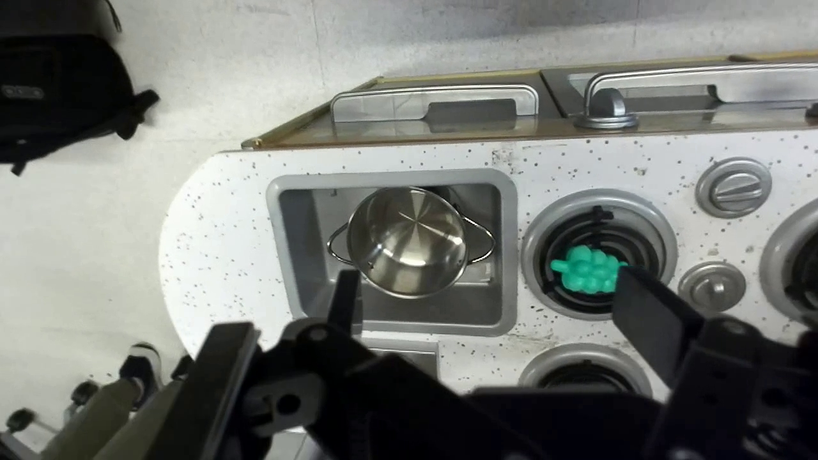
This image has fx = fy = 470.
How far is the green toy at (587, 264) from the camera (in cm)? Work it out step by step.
True size ≈ 4.2 cm
Endpoints: (576, 292), (595, 248)
Apparent size = sqrt((595 - 576)^2 + (292 - 248)^2) = 48 px
Depth = focal length * true size / apparent size = 470 * 4.2 / 48 = 41.1 cm
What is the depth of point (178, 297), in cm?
59.9
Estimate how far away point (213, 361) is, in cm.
10.2
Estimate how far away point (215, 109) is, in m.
1.137
